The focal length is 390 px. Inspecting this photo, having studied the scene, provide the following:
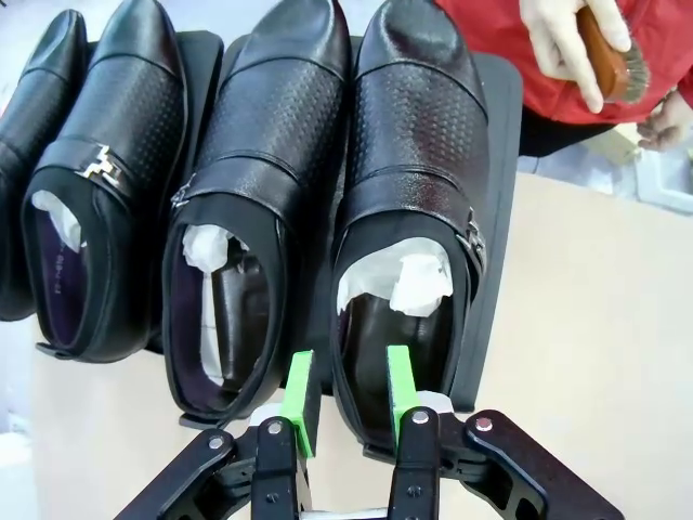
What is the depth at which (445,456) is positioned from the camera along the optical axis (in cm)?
9.4

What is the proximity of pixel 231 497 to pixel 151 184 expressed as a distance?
198 mm

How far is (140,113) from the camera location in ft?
0.703

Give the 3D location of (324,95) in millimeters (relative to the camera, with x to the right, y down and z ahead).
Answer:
(-13, -95, 206)

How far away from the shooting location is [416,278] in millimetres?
157

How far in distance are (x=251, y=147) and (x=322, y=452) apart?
0.869 ft

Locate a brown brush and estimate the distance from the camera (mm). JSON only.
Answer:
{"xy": [606, 48], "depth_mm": 212}

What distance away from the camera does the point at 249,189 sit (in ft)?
0.564

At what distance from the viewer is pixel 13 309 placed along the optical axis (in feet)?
0.757

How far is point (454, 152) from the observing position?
0.571 feet

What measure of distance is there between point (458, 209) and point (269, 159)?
91 mm

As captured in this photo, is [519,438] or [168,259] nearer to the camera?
[519,438]

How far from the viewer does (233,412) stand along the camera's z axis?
186 millimetres

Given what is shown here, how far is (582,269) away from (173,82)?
1.247ft

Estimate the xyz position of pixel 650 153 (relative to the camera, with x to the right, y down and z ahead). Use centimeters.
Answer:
(120.3, -44.8, 118.7)

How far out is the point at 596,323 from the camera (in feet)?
1.057

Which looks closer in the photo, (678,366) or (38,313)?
(38,313)

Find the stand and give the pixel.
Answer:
(496, 194)

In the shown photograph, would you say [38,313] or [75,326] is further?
[75,326]
